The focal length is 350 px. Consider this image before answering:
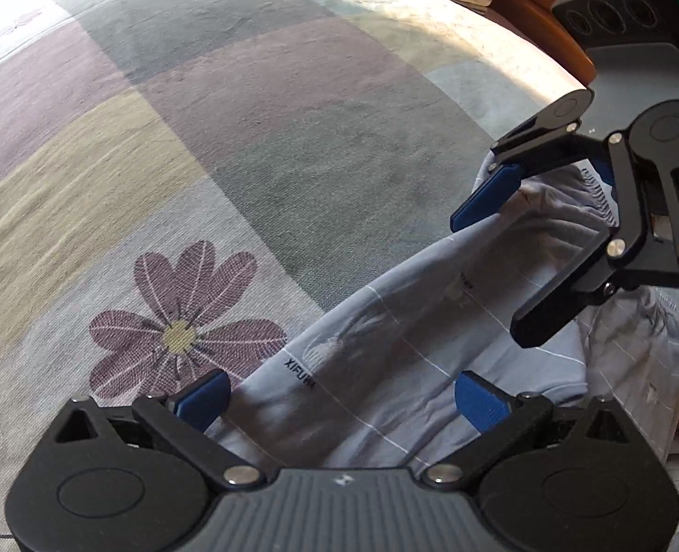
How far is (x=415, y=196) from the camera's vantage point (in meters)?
0.232

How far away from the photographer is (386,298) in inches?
6.86

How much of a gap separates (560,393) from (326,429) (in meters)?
0.137

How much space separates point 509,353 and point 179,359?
19.5 cm

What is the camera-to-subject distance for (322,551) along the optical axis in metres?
0.038

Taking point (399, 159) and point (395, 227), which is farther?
point (399, 159)

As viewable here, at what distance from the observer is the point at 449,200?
0.240 meters

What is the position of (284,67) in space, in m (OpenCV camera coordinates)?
(-0.047, -0.177, 0.253)

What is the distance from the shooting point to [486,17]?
18.66 inches

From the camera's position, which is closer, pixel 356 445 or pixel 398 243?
pixel 356 445

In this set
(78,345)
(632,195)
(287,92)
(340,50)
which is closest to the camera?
(632,195)

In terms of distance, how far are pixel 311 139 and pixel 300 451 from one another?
19.4 cm

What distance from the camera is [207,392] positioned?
0.119 meters

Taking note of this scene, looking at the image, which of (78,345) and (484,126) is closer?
(78,345)

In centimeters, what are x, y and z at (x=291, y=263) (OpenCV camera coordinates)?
(-2.6, -0.7, 19.0)

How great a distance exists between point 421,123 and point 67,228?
27.5cm

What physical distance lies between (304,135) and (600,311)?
11.25 inches

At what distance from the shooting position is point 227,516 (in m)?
0.045

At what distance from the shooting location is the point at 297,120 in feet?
0.759

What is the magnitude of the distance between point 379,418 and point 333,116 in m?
0.209

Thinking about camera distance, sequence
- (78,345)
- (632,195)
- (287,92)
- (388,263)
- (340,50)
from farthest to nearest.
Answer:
(340,50) → (287,92) → (388,263) → (78,345) → (632,195)

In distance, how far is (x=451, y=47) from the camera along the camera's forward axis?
36.1 cm

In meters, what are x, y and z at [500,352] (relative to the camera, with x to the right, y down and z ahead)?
(0.103, 0.048, 0.200)
